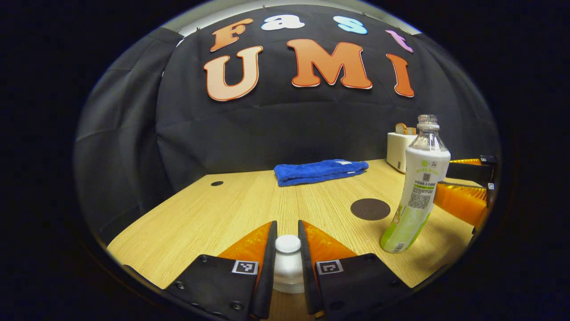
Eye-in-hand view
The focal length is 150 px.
Looking at the surface at column 313, row 187 and the surface at column 262, row 231, the one further back is the surface at column 313, row 187.
The surface at column 284, row 224 lies at roughly 28.7 centimeters from the camera.
The camera is separated from the surface at column 238, row 153 by 66.0 centimeters.
The depth at the surface at column 231, row 228 is 27.6 centimeters.
Along the camera's viewing axis, the surface at column 233, row 67 is 51.5 centimeters out.
The camera's distance to the surface at column 314, row 138 comes out to 60.0 centimeters.
Measured in 3D, the distance from the surface at column 238, row 153 to the surface at column 284, row 224 is 48.2 centimeters.
